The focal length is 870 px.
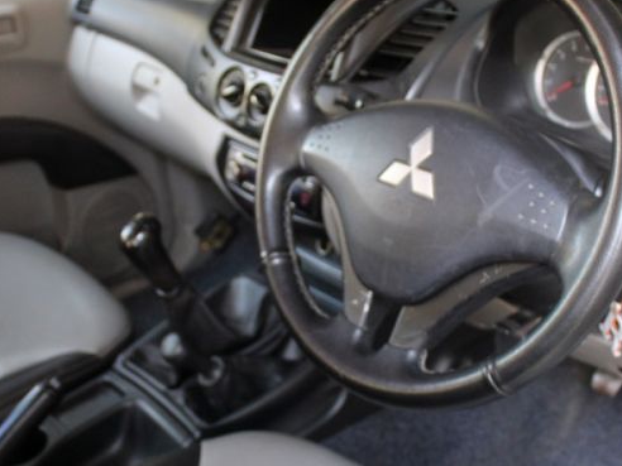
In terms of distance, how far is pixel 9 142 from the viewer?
5.96 feet

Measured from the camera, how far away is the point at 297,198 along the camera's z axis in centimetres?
126

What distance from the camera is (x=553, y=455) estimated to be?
164 cm

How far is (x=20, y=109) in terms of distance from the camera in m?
1.91

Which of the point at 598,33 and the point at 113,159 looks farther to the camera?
the point at 113,159

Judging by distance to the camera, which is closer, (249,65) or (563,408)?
(249,65)

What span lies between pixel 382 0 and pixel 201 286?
1.25 m

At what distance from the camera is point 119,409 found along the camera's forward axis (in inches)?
60.0

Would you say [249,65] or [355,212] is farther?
[249,65]

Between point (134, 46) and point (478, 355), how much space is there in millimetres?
888

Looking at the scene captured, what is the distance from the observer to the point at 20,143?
184 centimetres

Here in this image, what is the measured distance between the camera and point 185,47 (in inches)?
60.8

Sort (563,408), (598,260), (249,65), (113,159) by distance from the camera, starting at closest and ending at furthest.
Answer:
(598,260)
(249,65)
(563,408)
(113,159)

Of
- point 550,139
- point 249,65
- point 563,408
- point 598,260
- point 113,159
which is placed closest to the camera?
point 598,260

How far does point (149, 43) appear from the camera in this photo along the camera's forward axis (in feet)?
5.42

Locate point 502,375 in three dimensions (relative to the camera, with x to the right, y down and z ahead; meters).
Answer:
(0.18, 0.13, 0.80)

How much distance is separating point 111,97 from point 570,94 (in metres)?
1.05

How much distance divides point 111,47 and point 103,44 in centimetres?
4

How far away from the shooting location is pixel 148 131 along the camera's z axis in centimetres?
178

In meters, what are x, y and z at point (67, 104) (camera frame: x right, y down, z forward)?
(-0.56, -0.30, 2.00)

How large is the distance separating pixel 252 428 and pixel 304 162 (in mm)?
660

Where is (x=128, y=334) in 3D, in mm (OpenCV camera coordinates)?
(-316, 175, 1496)

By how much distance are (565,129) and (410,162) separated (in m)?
0.26
